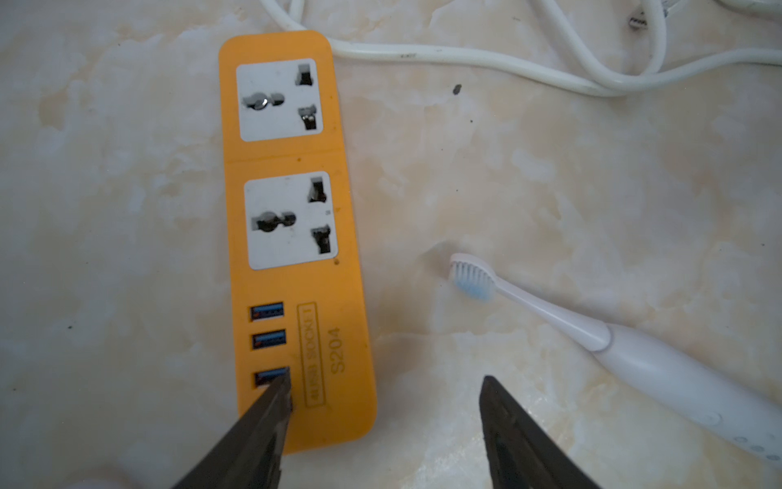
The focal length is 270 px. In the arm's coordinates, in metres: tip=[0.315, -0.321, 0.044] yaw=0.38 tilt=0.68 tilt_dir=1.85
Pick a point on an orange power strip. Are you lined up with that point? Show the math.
Orange power strip: pixel (296, 161)
Spot straight below the gripper: (382, 369)
Offset right in the image ≈ -0.036 m
Offset up in the image ≈ 0.080 m
Image right, in the arm's axes = (cos(yaw), sin(yaw)) = (cos(0.38), sin(0.38)) = (0.929, 0.371)
Image up, in the arm's axes = (-sin(yaw), cos(yaw)) = (-0.371, 0.929)
Move = offset right · image right + offset up · image up = -0.036 · (0.929, 0.371) + 0.080 · (-0.371, 0.929) = (-0.063, 0.061) m
Goal = tip + move = (0.315, -0.321) + (-0.063, 0.061) = (0.252, -0.260) m
Length of the move = √((-0.063)² + 0.061²) = 0.088 m
Lined up (within 0.02 m)? 0.088 ≥ 0.02, so no
